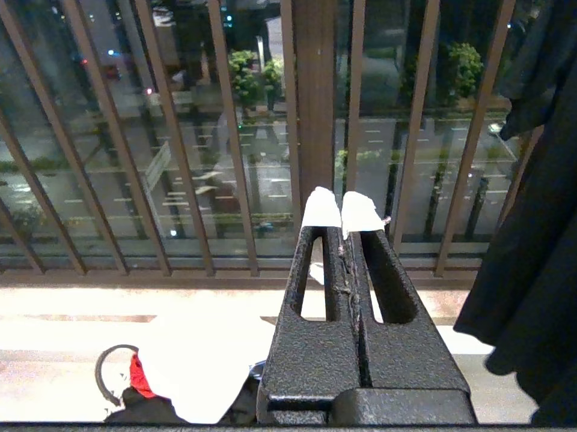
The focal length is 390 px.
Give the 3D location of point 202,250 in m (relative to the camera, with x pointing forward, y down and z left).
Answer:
(1.078, 0.093, 0.233)

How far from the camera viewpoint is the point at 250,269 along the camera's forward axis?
44.46 inches

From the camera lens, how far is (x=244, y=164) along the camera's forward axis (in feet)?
2.96

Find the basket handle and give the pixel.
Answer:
(106, 372)

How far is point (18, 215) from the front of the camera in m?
1.06

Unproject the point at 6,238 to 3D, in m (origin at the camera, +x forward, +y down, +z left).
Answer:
(1.125, 0.063, 0.786)

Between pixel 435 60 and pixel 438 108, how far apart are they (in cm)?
9.9

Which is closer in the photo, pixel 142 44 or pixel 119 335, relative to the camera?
pixel 142 44

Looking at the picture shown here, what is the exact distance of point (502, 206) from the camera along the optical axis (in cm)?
93.1

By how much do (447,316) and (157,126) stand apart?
85.8 cm

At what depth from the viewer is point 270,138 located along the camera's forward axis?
33.51 inches

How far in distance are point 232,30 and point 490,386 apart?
1.18 metres

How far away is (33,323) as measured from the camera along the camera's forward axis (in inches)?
49.31

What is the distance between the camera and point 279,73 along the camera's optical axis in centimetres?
75.4

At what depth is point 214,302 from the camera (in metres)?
1.12

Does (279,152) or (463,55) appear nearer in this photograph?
(463,55)

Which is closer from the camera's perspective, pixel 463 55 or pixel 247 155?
pixel 463 55

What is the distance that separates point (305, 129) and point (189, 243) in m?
0.49
